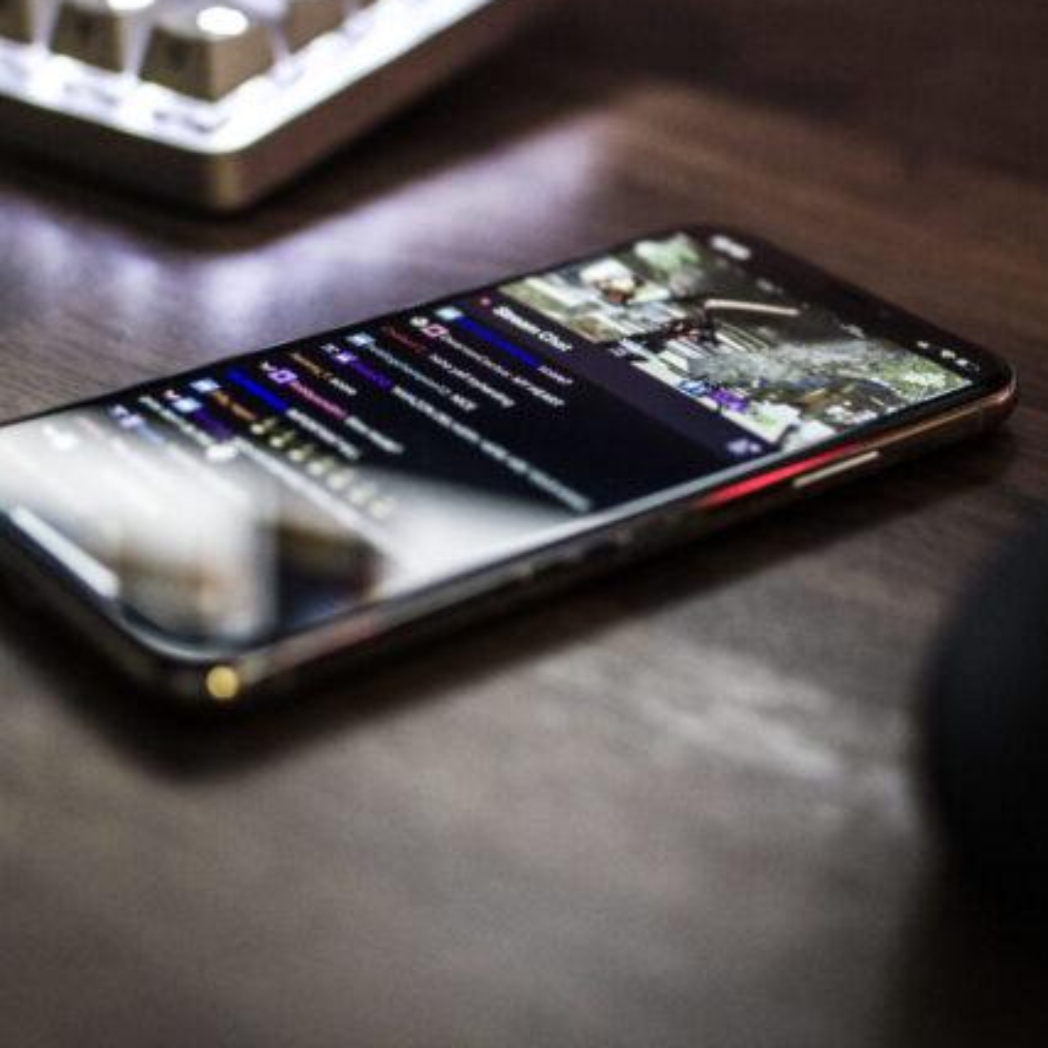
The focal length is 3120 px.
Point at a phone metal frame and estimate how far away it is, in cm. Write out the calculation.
Position in the image: (497, 577)
Edges: (47, 607), (1012, 386)
Size in the image = sqrt((1012 - 47)**2 + (607 - 386)**2) = 990 px
True size ~ 13.7 cm
Distance = focal length * true size / size in the image = 3120 * 13.7 / 990 = 43.2 cm
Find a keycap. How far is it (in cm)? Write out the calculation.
Position in the image: (207, 52)
Edges: (146, 60), (271, 42)
Size in the image = sqrt((271 - 146)**2 + (60 - 42)**2) = 126 px
True size ~ 2.2 cm
Distance = focal length * true size / size in the image = 3120 * 2.2 / 126 = 54.5 cm
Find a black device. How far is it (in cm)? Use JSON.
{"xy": [447, 457], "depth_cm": 45.2}
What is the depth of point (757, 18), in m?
0.67
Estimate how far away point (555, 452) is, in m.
0.46
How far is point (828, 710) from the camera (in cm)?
42.2
